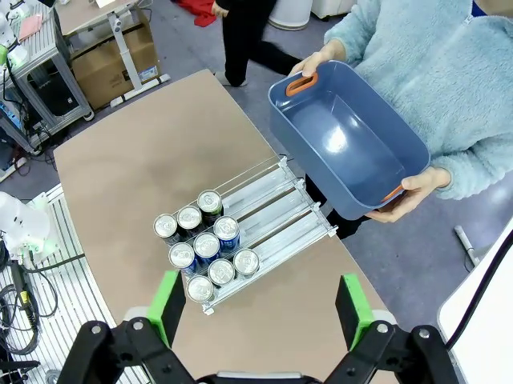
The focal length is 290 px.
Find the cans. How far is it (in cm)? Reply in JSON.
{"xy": [201, 244], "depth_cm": 55.8}
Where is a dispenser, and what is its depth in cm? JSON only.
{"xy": [276, 201], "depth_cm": 74.9}
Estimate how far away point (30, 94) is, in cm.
132.1
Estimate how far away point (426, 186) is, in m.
0.435
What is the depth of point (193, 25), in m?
2.182
